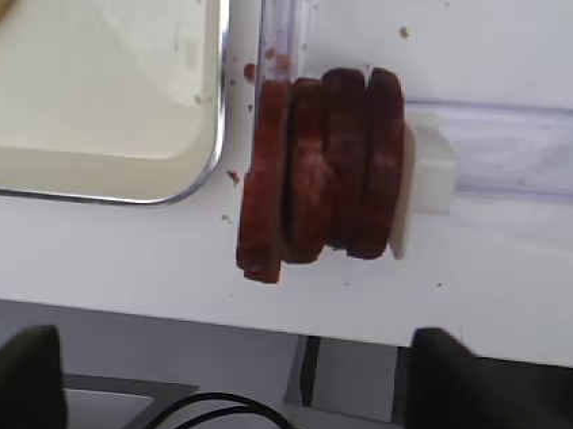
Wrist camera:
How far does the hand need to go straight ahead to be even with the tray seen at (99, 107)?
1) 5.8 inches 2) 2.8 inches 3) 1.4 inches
1
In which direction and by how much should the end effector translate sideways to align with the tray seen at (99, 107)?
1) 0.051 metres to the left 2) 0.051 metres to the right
1
